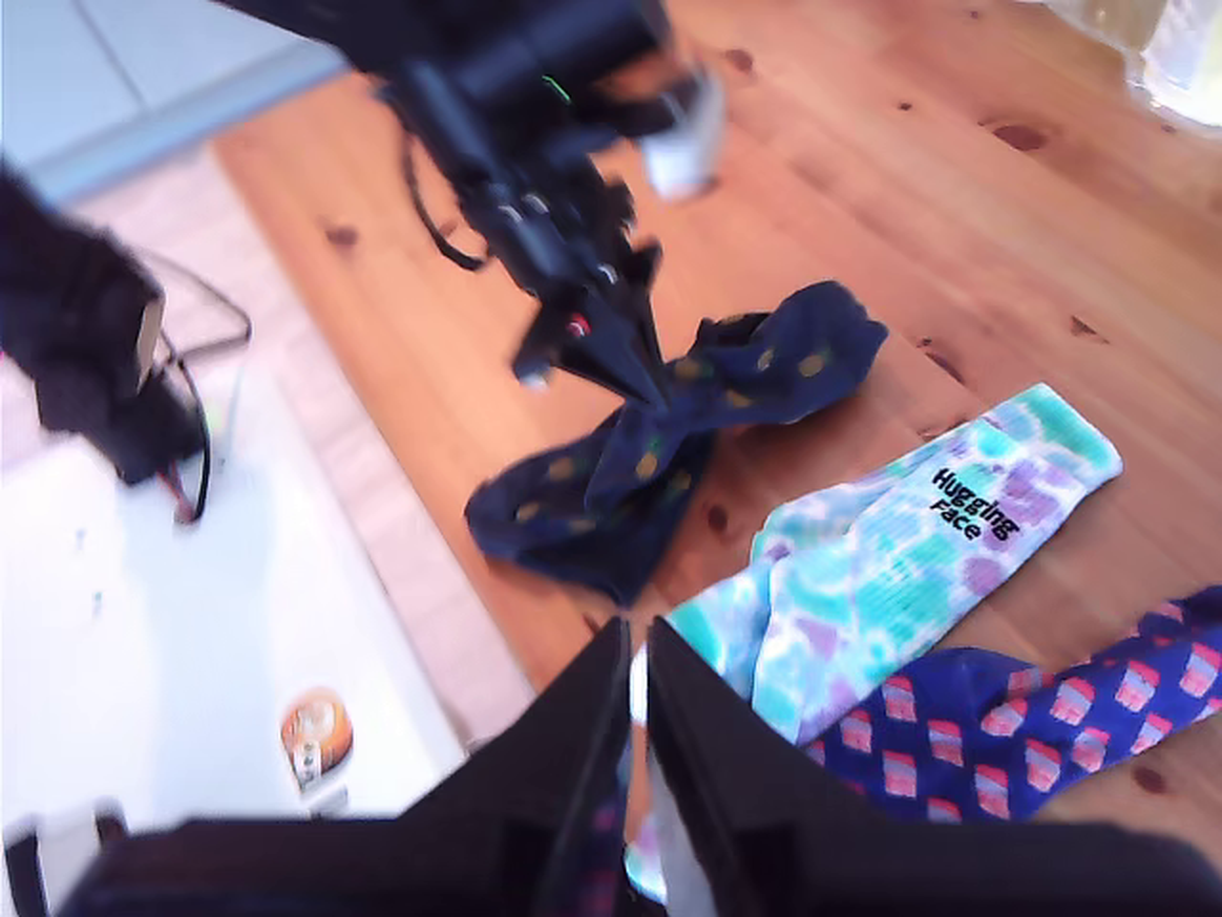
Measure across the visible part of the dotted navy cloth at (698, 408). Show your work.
Actual size ≈ 25.5 cm
Endpoints: (531, 568), (832, 282)
Size in the image = √((832 − 531)² + (568 − 282)²) = 415 px
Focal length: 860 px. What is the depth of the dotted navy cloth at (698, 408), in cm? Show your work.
Depth = focal length × actual size / size in the image = 860 × 25.5 / 415 = 52.8 cm
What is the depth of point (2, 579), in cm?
52.7
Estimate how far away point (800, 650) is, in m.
0.418
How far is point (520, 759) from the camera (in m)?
0.088
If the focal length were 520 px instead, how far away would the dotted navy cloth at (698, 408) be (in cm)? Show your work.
Depth = focal length × actual size / size in the image = 520 × 25.5 / 415 = 32.0 cm
